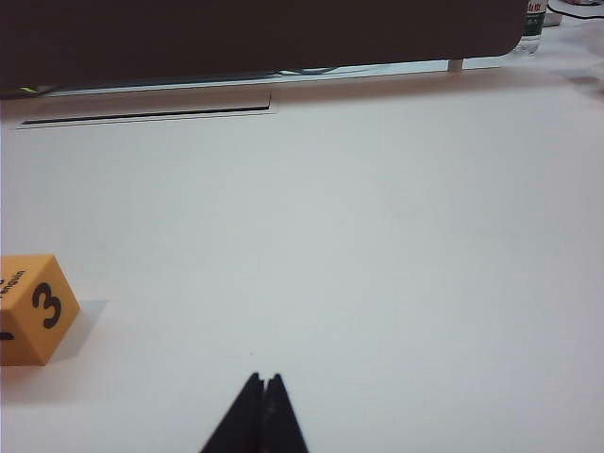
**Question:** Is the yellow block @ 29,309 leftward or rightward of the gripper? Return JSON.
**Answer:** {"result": "left"}

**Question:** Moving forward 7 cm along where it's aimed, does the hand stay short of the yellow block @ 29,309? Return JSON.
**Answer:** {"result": true}

